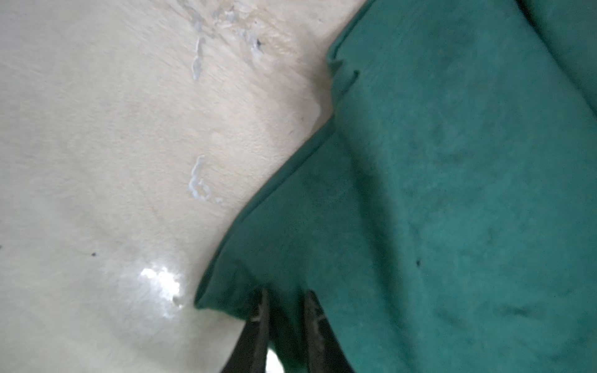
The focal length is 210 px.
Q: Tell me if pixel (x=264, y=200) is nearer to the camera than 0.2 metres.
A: Yes
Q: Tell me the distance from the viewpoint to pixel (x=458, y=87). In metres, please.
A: 0.116 metres
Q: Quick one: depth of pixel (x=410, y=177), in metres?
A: 0.109 metres
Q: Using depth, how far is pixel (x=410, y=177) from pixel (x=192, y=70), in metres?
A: 0.116 metres
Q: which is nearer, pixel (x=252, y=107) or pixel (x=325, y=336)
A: Pixel (x=325, y=336)
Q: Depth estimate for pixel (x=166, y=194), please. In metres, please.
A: 0.090 metres
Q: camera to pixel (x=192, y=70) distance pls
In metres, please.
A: 0.092 metres
